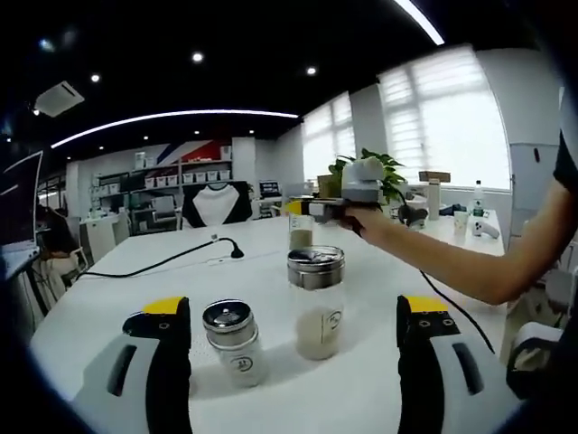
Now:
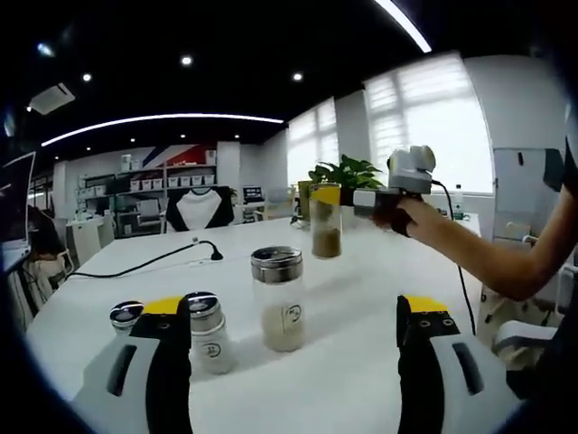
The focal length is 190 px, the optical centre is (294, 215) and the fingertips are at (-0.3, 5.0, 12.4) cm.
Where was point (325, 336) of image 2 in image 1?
[359, 342]
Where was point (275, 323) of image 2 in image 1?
[313, 331]
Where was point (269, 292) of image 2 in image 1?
[308, 298]
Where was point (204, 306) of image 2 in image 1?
[235, 317]
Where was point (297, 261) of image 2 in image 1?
[340, 265]
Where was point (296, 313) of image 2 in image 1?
[336, 320]
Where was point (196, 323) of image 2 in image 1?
[226, 337]
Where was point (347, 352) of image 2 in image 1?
[383, 358]
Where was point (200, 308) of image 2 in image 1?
[230, 320]
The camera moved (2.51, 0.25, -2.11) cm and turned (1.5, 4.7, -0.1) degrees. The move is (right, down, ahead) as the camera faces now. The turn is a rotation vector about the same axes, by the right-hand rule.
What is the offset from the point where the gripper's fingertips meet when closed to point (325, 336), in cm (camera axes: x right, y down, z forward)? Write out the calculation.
In image 1: (359, 342)
Lens distortion: too large to triangulate
Depth by eye ≈ 21.3 cm
Right of the camera ≈ 4.1 cm
Down from the camera ≈ 16.1 cm
From the fingertips = (right, down, depth) - fingertips = (4.1, 16.1, 21.3) - (-0.3, 5.0, 12.4) = (4.4, 11.1, 8.9) cm
Would the fingertips close on that exact spot? no
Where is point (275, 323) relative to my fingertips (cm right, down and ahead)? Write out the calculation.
In image 1: (313, 331)
Lens distortion: too large to triangulate
Depth by eye ≈ 18.1 cm
Right of the camera ≈ -2.0 cm
Down from the camera ≈ 11.6 cm
From the fingertips = (right, down, depth) - fingertips = (-2.0, 11.6, 18.1) - (-0.3, 5.0, 12.4) = (-1.7, 6.6, 5.7) cm
Would the fingertips close on that exact spot? no
